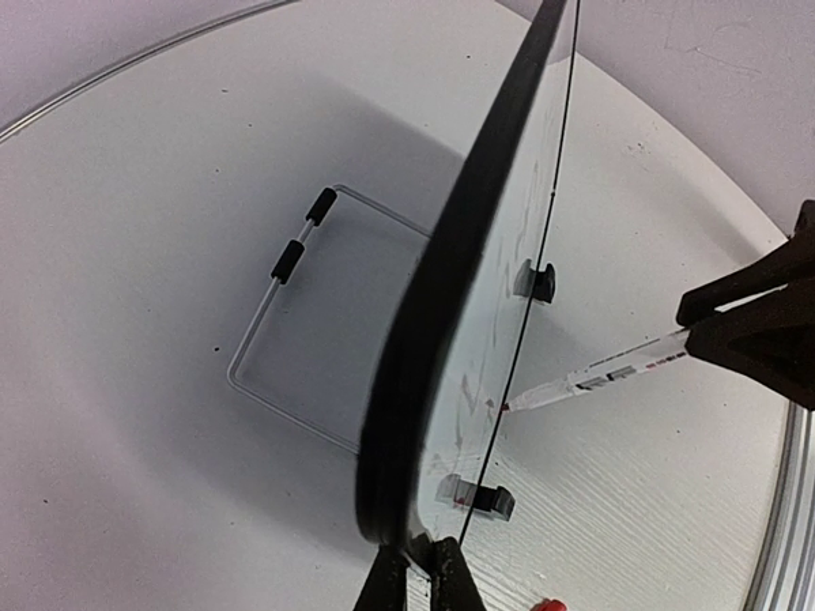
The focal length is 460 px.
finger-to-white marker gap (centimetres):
12.1
